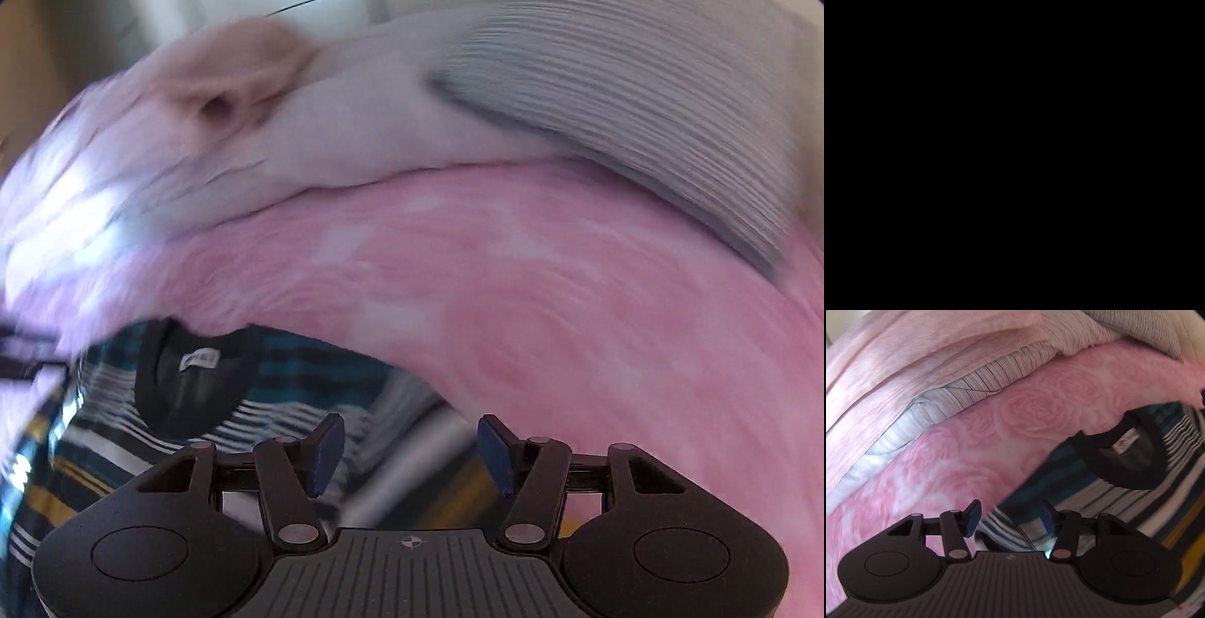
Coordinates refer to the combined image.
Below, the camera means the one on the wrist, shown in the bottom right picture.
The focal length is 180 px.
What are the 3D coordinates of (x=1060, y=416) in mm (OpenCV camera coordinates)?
(67, -62, 237)

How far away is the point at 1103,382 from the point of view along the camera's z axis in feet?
0.868

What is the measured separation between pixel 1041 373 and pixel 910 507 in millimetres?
307

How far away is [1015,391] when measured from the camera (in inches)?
11.01

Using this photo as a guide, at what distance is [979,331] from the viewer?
0.219 m

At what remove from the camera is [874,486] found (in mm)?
229

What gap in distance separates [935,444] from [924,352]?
0.145 meters

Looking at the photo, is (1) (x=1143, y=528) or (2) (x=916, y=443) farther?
(2) (x=916, y=443)

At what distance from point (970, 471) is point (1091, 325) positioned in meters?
0.417

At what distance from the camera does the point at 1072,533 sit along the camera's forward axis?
0.244 ft

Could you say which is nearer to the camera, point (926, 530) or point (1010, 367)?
point (926, 530)

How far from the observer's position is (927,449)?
24.7cm

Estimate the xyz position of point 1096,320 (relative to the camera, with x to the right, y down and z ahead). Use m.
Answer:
(0.207, -0.346, 0.298)

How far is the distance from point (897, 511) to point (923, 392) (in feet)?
0.614

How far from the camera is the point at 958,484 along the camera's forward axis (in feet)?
0.686

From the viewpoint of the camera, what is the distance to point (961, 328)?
201 mm

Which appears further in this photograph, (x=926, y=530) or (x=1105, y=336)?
(x=1105, y=336)
